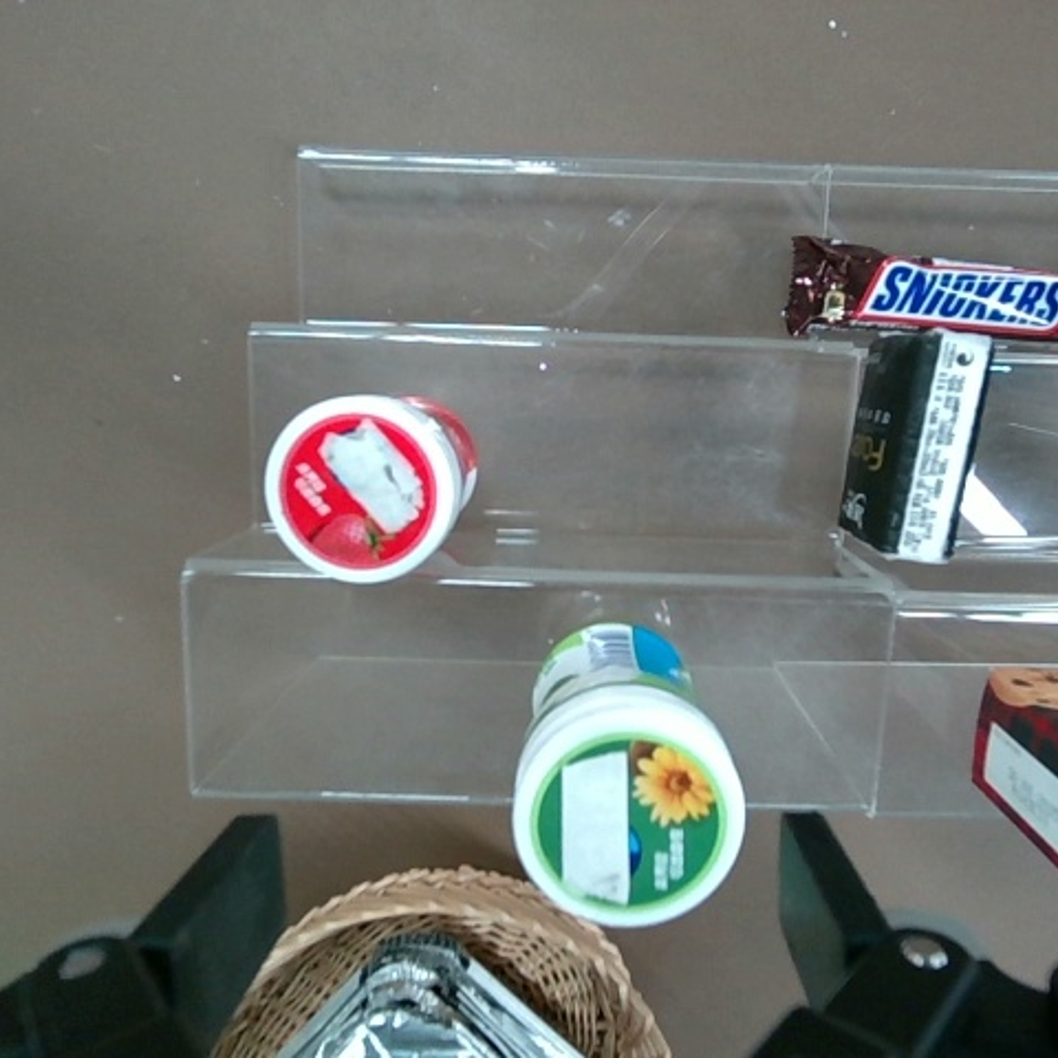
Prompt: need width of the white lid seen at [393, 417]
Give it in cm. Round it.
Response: approx. 5 cm

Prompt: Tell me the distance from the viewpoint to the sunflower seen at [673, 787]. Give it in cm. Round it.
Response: approx. 20 cm

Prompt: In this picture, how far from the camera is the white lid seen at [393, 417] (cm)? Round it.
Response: approx. 24 cm

